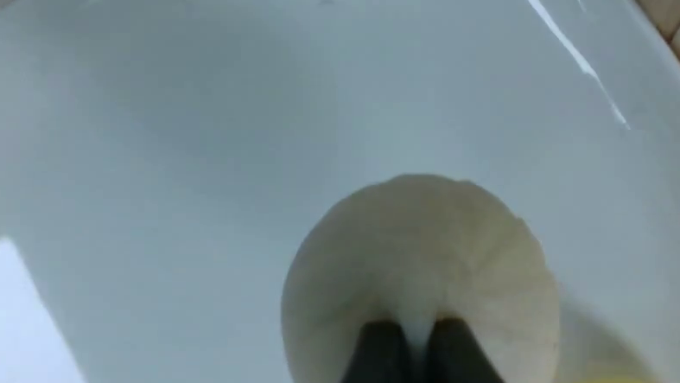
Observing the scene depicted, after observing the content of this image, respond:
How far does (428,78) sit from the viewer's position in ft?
0.749

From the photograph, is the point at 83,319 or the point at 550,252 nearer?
the point at 550,252

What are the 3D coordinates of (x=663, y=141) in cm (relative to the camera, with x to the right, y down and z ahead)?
(8.5, -1.3, 20.3)

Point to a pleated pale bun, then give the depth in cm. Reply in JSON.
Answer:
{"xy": [417, 250], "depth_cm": 12.0}

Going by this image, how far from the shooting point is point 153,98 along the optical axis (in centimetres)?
24.9

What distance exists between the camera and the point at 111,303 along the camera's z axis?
9.44 inches

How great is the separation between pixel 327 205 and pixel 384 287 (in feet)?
0.365

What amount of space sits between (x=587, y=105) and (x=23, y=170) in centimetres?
17.4

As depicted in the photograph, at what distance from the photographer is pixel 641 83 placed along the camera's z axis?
20.4 centimetres

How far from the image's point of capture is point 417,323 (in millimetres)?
114

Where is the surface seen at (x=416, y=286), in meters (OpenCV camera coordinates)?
(0.011, 0.014, 0.117)

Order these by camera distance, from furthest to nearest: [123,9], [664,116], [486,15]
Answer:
[123,9]
[486,15]
[664,116]

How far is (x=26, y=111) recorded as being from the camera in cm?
25.5

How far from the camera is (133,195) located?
0.245 meters

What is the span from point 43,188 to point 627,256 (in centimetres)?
17.6

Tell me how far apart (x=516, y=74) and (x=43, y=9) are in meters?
0.146

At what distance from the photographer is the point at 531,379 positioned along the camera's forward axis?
0.123 meters

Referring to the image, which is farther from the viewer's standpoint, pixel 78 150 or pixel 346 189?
pixel 78 150
